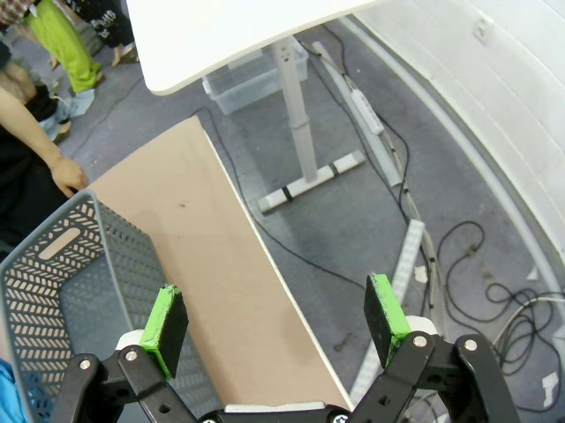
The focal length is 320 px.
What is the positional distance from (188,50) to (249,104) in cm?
113.6

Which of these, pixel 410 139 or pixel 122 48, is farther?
pixel 122 48

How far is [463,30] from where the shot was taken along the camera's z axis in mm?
1027

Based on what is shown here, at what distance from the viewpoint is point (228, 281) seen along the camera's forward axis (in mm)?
415

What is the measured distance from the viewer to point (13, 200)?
0.555m

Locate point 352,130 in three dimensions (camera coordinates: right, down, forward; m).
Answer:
(0.335, -0.435, 1.552)

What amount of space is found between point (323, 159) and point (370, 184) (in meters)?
0.257

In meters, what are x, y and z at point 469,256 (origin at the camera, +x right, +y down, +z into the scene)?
(0.787, 0.168, 1.217)

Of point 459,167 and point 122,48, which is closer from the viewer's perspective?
point 459,167

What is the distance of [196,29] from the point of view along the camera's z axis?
2.098 ft

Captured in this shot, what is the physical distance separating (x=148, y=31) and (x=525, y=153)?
146.3cm

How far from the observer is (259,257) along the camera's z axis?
42.1 centimetres

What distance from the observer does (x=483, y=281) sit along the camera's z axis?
1164 millimetres

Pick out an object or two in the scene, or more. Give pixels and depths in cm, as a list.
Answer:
- floor (459, 247): 123.9 cm

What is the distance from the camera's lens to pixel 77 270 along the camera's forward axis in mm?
443

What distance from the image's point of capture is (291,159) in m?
1.529

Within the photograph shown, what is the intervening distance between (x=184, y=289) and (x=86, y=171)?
1.711 meters
